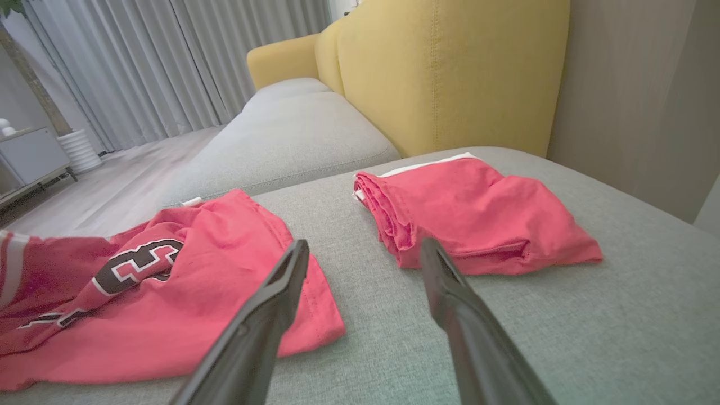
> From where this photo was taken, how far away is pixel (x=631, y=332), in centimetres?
Around 16.0 centimetres.
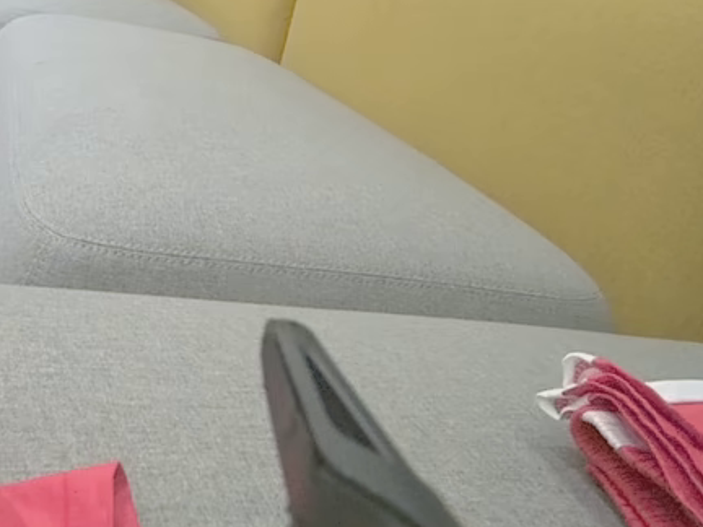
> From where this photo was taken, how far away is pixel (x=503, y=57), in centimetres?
Around 108.9 centimetres.
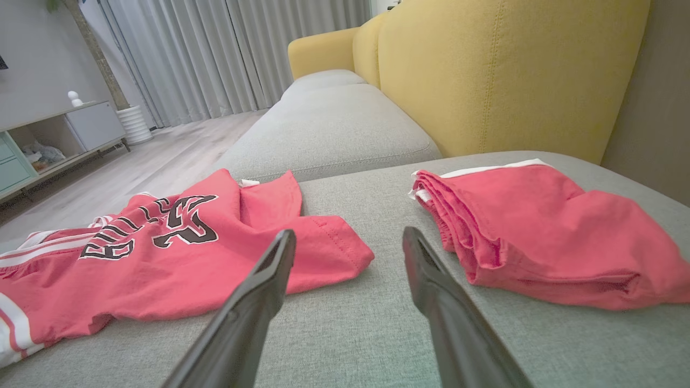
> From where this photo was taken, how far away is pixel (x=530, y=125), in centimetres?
Around 49.7 centimetres.
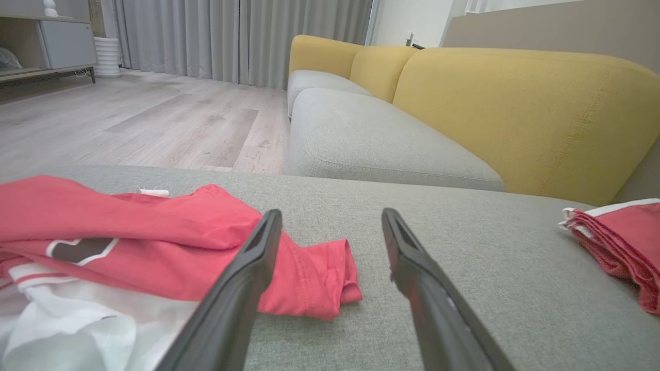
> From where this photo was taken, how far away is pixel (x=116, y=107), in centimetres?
Around 162.4 centimetres.
